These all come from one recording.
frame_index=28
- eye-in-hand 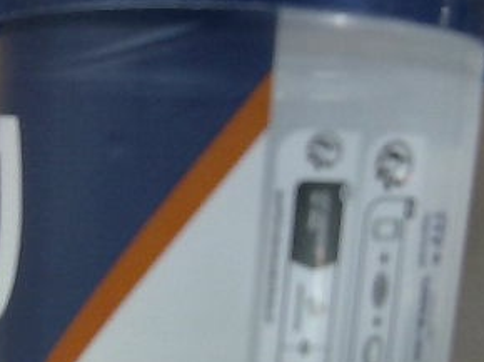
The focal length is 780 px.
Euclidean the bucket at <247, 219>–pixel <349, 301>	0.016 m
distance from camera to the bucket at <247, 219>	0.090 m
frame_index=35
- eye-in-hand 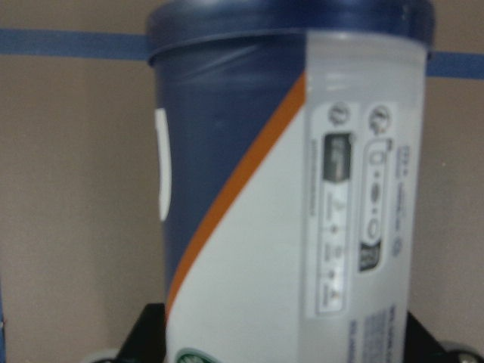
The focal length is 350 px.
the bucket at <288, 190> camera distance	0.072 m
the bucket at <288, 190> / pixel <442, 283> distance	0.122 m
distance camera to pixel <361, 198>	0.074 m
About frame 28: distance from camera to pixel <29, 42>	0.099 m
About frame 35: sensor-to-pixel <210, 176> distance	0.077 m
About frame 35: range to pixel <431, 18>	0.122 m
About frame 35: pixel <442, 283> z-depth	0.155 m
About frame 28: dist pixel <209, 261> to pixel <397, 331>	0.026 m
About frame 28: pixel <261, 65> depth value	0.089 m
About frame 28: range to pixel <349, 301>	0.094 m
